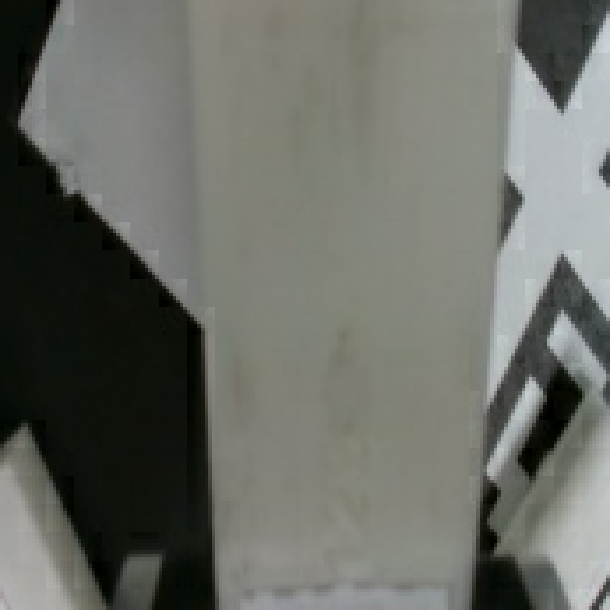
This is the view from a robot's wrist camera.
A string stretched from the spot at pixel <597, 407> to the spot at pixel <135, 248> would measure 11.5 cm.
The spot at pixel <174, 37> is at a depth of 12.2 cm.
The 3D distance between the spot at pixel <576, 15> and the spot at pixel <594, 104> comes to 1.3 cm.
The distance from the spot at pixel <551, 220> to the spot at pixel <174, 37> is 9.4 cm.
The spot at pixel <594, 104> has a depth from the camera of 13.6 cm.
